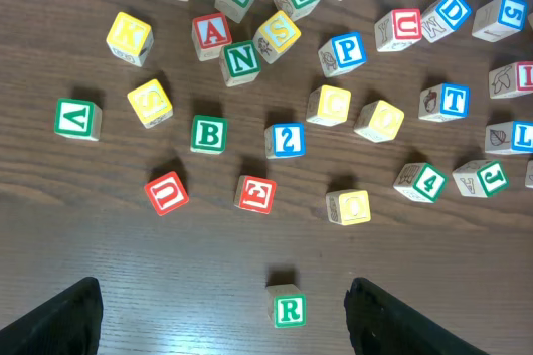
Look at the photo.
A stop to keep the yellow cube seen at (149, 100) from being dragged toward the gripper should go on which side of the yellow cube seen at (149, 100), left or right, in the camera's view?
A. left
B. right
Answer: B
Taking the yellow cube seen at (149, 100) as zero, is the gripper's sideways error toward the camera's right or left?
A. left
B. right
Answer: B
